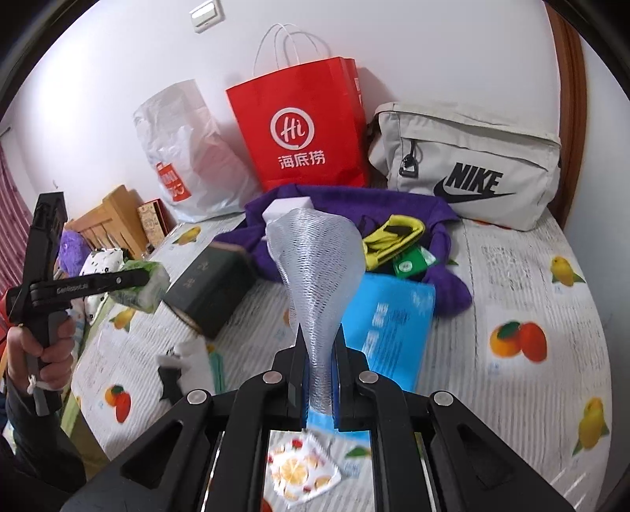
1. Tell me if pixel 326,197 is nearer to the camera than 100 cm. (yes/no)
yes
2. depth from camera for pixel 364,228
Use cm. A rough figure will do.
38 cm
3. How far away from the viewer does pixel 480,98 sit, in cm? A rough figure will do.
32 cm
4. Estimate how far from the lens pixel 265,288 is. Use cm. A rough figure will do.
34 cm
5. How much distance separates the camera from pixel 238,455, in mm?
41 mm
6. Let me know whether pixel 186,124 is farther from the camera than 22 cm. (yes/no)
yes
